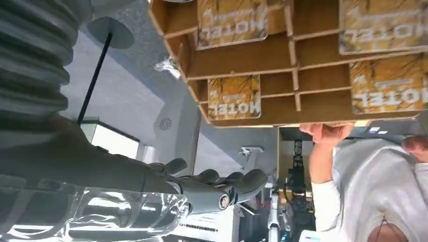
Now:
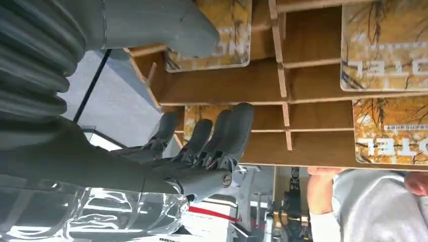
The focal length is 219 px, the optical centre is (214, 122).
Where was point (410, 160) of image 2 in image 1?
[395, 108]
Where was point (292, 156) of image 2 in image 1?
[300, 115]
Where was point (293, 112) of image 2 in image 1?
[301, 78]
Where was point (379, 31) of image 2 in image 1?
[369, 5]
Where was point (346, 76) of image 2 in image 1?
[344, 43]
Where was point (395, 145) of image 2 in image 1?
[383, 97]
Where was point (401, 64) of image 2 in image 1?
[386, 30]
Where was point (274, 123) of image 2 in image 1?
[285, 89]
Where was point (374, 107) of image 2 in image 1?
[367, 68]
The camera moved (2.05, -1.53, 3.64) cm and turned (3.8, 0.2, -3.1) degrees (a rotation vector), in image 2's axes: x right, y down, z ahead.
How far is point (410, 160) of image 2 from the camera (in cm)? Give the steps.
In image 1: (395, 108)
Lens distortion: small
Corrected for the turn = (395, 108) rotated by (-3.8, -0.2, 3.1) degrees = (394, 132)
Parallax in y = 132 - 160 = -28 px
Pixels from centre = 132 - 122 = 10 px
Depth = (focal length * move down - pixels from centre * move ahead) / parallax = (219 * (-1.53) - 10 * 3.64) / (-28) = (-335.07 - 36.4) / (-28) = -371.47 / (-28) = 13.3 cm
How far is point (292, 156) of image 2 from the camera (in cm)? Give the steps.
In image 1: (300, 115)
Lens distortion: small
Corrected for the turn = (300, 115) rotated by (-3.8, -0.2, 3.1) degrees = (299, 134)
Parallax in y = 134 - 156 = -22 px
Pixels from centre = 134 - 122 = 12 px
Depth = (focal length * move down - pixels from centre * move ahead) / parallax = (219 * (-1.53) - 12 * 3.64) / (-22) = (-335.07 - 43.68) / (-22) = -378.75 / (-22) = 17.2 cm
